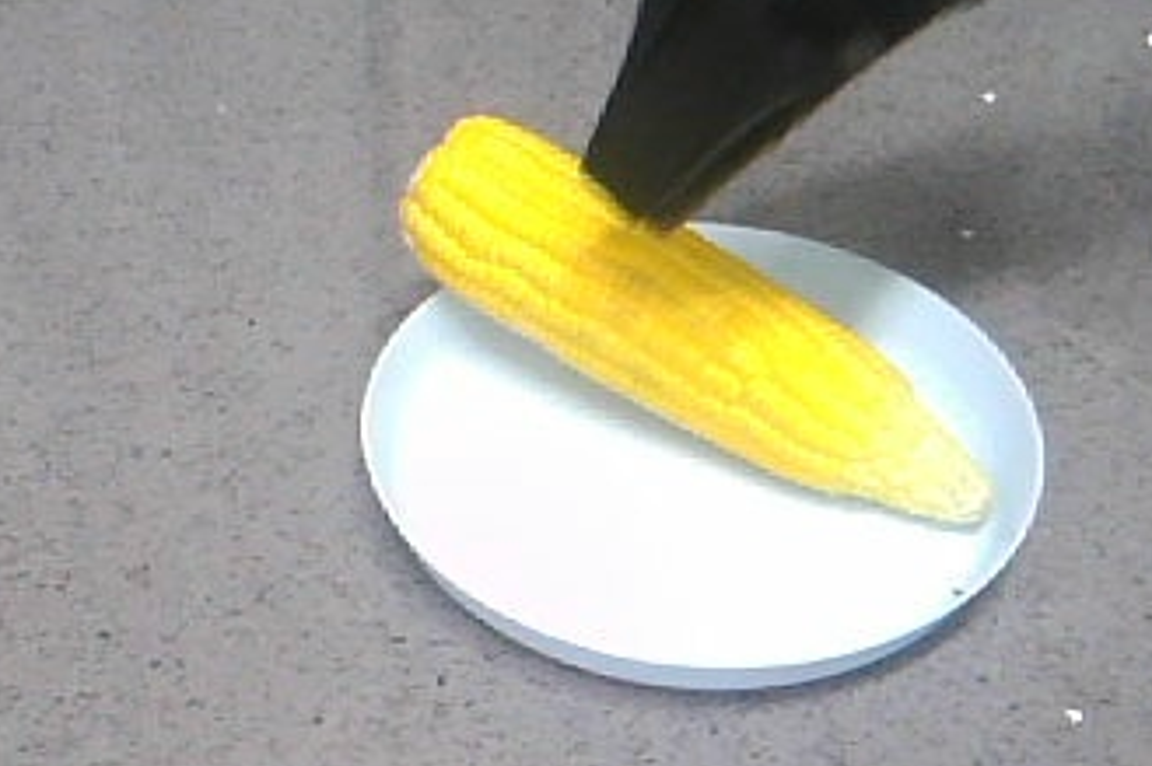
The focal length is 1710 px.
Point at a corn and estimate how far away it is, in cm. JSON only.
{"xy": [646, 309], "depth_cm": 45.8}
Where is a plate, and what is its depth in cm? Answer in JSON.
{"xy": [576, 519], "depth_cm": 46.2}
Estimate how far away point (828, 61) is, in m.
0.381
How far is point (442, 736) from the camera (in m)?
0.417
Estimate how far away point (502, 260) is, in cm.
47.1
